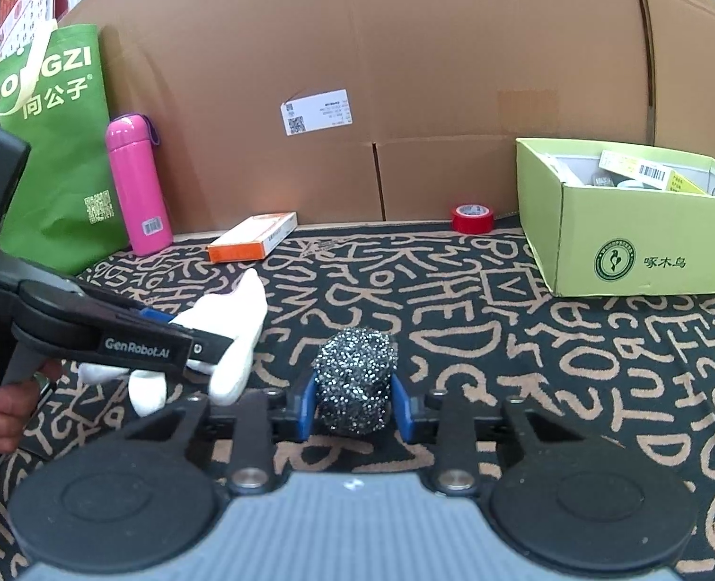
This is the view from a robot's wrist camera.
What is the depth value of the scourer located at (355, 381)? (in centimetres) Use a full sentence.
The distance between the lens and the scourer located at (355, 381) is 12.5 centimetres.
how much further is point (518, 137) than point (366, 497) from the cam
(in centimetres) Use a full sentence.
Relative to the camera, point (518, 137) is deeper than point (366, 497) by 26.6 centimetres.
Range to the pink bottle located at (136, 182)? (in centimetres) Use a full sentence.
From the look of it, the pink bottle located at (136, 182) is 38.0 centimetres from the camera.
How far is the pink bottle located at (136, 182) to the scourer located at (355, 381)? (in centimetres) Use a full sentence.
The 3D distance between the pink bottle located at (136, 182) and the scourer located at (355, 381) comes to 42.4 centimetres.
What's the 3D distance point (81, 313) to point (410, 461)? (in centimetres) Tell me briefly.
Straight-line distance, point (81, 313) to point (410, 461): 14.9 centimetres.
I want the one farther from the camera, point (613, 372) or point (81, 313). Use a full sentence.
In this photo, of point (613, 372) and point (81, 313), the more distant one is point (613, 372).
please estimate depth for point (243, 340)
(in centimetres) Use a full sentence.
Seen from the camera, point (243, 340) lies at a depth of 19.8 centimetres.
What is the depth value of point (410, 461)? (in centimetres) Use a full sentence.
From where the picture was taken, point (410, 461) is about 14.5 centimetres away.
